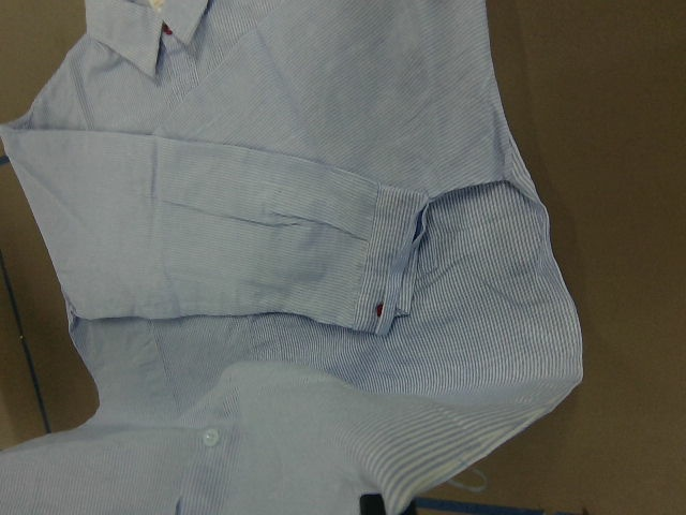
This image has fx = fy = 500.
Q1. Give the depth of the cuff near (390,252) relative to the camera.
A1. about 0.392 m

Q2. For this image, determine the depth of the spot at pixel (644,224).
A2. about 0.314 m

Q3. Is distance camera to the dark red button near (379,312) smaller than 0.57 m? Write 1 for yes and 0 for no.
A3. 1

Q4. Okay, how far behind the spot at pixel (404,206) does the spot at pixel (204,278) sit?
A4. about 0.104 m

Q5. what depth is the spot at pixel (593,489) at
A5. about 0.357 m

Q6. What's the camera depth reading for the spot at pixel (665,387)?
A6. about 0.325 m

